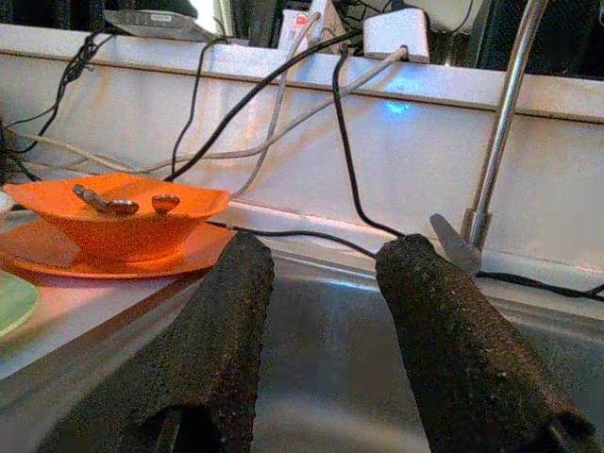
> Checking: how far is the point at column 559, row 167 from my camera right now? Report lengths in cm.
42.1 centimeters
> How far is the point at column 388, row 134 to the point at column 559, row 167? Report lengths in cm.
19.3 centimeters
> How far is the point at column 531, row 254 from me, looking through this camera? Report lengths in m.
0.449 meters
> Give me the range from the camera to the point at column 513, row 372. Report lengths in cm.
5.9 centimeters
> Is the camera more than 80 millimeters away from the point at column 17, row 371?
yes
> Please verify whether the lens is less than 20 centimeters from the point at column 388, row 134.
no
